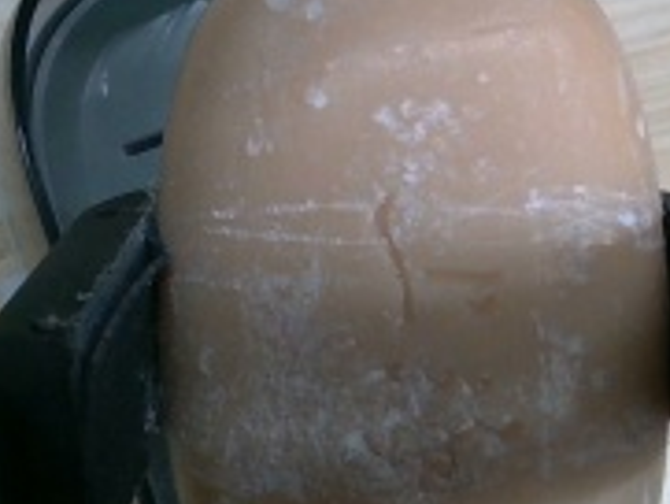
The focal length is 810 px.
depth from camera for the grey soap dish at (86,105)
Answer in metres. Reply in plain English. 0.135 m or so.
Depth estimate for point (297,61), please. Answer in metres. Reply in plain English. 0.082 m.
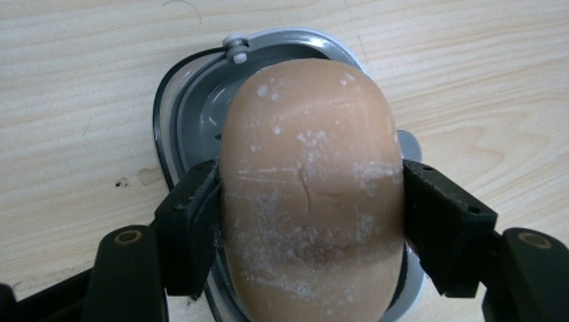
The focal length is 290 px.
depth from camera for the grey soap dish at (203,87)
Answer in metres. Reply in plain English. 0.133 m or so.
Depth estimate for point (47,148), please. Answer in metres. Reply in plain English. 0.142 m.
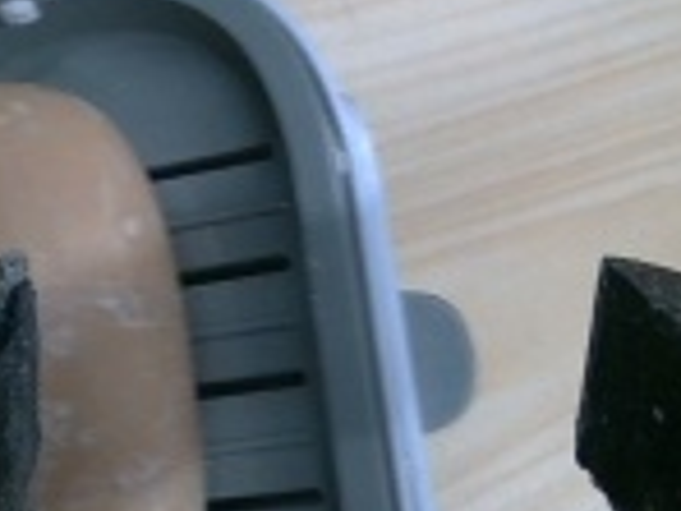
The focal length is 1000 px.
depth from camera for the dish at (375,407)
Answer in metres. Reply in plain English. 0.130 m or so.
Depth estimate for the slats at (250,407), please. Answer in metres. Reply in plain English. 0.138 m.
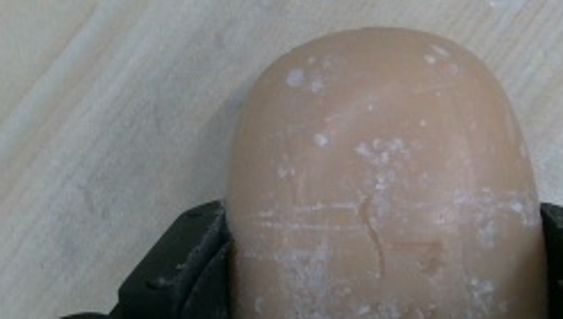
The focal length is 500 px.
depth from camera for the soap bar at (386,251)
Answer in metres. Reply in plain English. 0.073 m or so.
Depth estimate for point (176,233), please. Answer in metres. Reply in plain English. 0.085 m.
